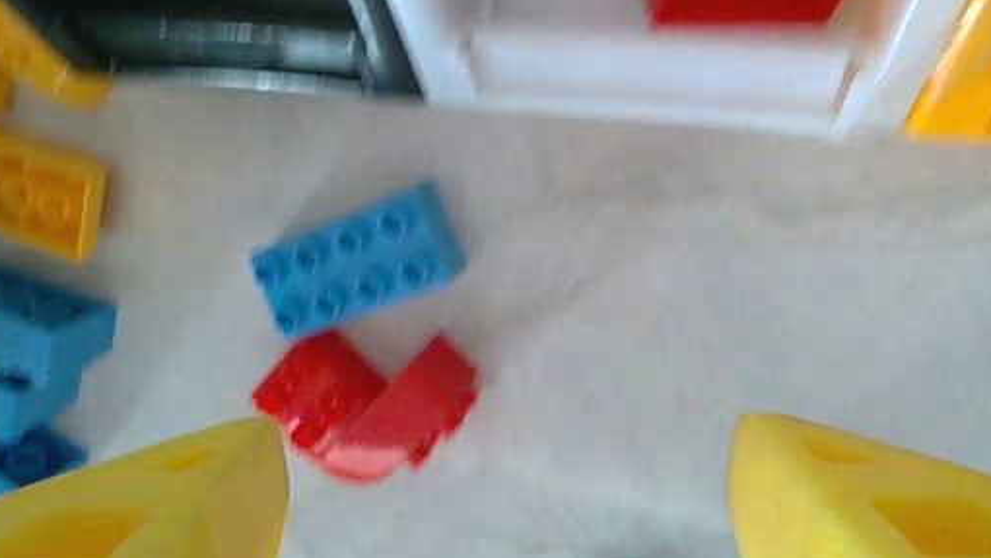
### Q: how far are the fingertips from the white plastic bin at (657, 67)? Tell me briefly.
approx 0.117 m

